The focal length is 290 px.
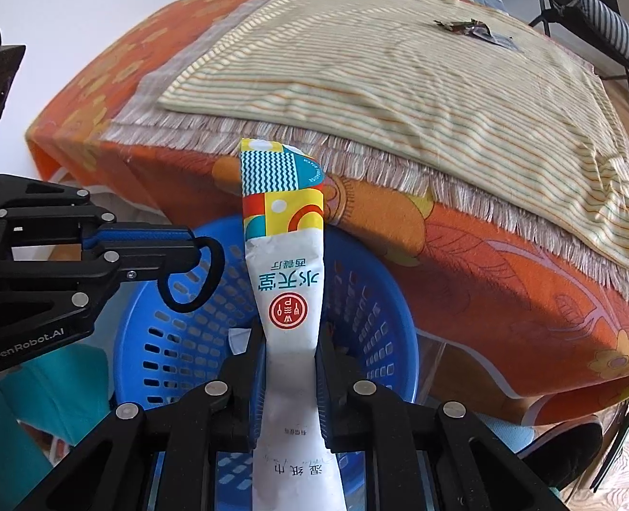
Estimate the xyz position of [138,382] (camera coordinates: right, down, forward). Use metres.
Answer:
(-0.158, 0.118, 0.215)

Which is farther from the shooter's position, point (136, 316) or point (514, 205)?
point (136, 316)

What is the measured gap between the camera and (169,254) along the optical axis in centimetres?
12.7

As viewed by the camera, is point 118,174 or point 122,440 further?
point 118,174

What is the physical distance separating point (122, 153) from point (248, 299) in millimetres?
237

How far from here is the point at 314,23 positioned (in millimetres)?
290

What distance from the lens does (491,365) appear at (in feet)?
0.923

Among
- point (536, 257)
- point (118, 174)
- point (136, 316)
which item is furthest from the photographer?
point (118, 174)

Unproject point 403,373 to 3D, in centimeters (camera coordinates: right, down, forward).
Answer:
(6.2, 8.0, 18.4)

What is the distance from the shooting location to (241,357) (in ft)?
0.308

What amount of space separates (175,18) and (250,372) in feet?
2.520

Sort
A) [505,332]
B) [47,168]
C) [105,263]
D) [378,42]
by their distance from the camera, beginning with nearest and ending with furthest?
1. [105,263]
2. [505,332]
3. [378,42]
4. [47,168]

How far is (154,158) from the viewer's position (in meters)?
0.229

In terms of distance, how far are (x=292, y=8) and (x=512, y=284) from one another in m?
0.454

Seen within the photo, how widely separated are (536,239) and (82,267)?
258mm

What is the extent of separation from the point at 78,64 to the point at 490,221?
3.152 feet

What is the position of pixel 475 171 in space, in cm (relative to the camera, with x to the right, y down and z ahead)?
(11.4, -5.8, 17.9)

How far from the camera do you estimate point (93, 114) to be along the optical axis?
12.22 inches

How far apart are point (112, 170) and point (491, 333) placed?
46.6cm

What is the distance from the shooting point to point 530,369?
22.2cm

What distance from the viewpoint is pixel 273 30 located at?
285 millimetres

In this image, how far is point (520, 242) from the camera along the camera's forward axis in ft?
0.535

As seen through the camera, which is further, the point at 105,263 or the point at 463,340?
the point at 463,340
